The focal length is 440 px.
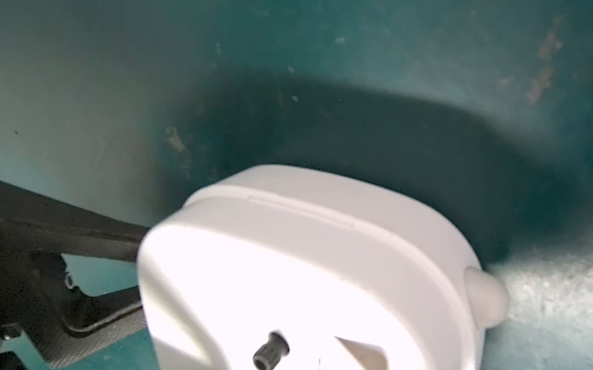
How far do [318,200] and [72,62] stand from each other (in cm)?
12.1

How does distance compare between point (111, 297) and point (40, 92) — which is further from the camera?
point (40, 92)

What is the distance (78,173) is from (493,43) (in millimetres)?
177

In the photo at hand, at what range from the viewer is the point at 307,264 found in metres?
0.09

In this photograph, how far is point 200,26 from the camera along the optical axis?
14.1cm

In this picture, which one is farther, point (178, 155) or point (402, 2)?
point (178, 155)

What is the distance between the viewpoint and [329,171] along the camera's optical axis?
131 mm

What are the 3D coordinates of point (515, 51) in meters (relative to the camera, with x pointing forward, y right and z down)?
(0.093, 0.049, -0.028)

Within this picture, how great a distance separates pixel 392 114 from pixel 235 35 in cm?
5.2

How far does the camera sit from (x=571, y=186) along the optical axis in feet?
0.31

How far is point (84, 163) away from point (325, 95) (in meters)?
0.12

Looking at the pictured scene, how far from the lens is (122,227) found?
0.16 meters

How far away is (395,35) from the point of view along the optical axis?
108 mm

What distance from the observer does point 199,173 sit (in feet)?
0.54

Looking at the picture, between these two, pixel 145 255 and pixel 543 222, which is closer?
pixel 543 222

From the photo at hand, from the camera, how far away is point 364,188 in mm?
115

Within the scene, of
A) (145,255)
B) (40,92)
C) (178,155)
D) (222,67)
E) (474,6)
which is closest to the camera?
(474,6)

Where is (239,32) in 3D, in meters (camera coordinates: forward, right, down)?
(0.133, -0.015, -0.040)

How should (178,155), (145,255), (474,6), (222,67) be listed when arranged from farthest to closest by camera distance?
(178,155)
(222,67)
(145,255)
(474,6)

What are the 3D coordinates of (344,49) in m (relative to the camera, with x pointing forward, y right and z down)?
(0.117, 0.013, -0.032)

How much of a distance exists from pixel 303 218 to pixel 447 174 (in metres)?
0.04

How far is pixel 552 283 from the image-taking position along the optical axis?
4.06 inches
